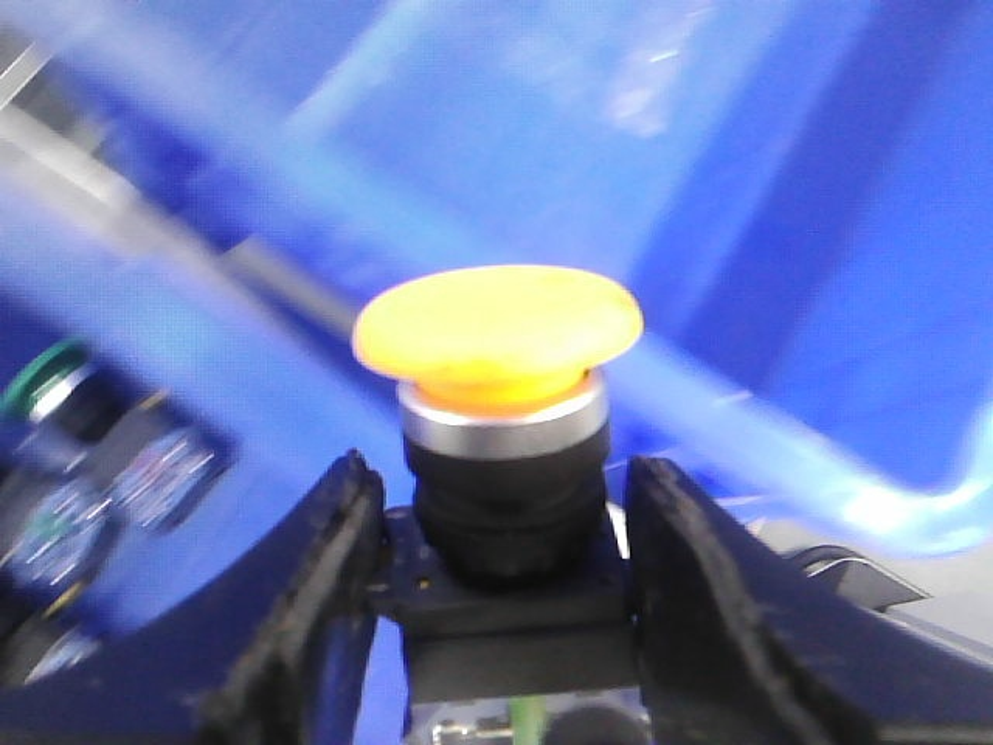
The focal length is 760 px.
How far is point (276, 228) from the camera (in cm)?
20.2
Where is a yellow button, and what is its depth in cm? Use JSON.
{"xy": [491, 340], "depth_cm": 8.6}
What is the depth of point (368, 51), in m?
0.37
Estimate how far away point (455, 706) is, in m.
0.09
